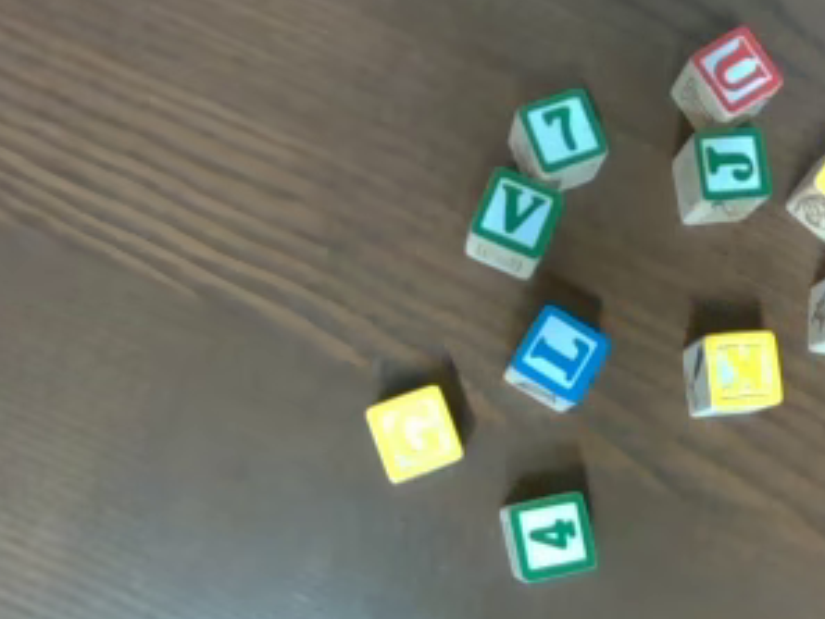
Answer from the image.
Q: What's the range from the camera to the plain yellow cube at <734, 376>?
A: 14.3 inches
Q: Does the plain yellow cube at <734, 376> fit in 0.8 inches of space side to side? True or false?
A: false
